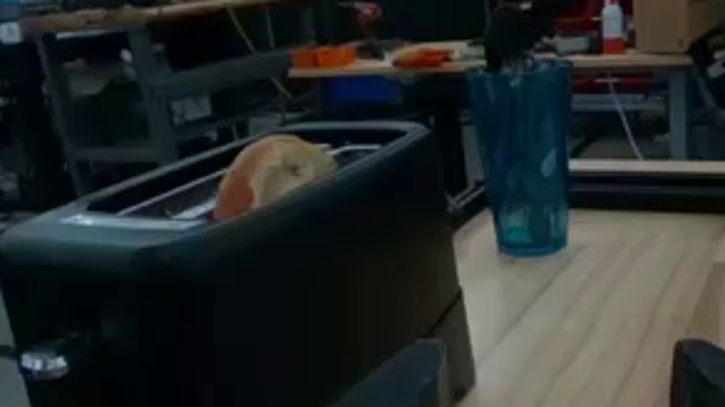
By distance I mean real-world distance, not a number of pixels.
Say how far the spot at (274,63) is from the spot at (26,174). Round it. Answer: 126 centimeters
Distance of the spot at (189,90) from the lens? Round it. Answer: 377 centimeters
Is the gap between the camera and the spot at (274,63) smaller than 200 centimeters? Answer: nope
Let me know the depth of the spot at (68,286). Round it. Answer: 33 centimeters
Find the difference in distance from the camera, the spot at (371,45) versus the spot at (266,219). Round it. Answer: 316 centimeters
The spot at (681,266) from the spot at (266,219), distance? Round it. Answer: 40 centimeters
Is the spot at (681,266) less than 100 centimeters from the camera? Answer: yep
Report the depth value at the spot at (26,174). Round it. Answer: 405 centimeters
